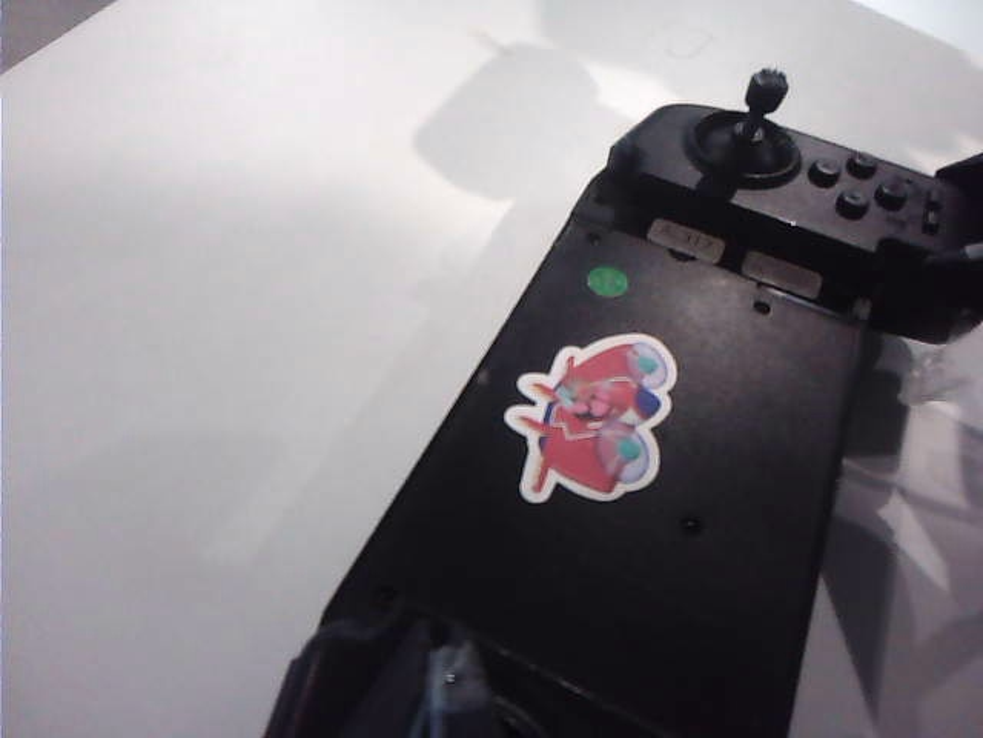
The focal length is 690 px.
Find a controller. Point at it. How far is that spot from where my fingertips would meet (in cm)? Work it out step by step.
Where the fingertips would meet: at (436, 650), depth ≈ 9.5 cm
Controller: at (592, 560), depth ≈ 12.7 cm
Ahead = object depth - fingertip depth = 12.7 - 9.5 = 3.2 cm
Right of the fingertips ≈ 2.5 cm
Down from the fingertips ≈ -0.3 cm
Distance = sqrt(ahead^2 + right^2 + down^2) = sqrt(3.2^2 + 2.5^2 + (-0.3)^2) = 4.1 cm
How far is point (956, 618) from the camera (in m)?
0.173
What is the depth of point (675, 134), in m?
0.191
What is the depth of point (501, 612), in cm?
11.8
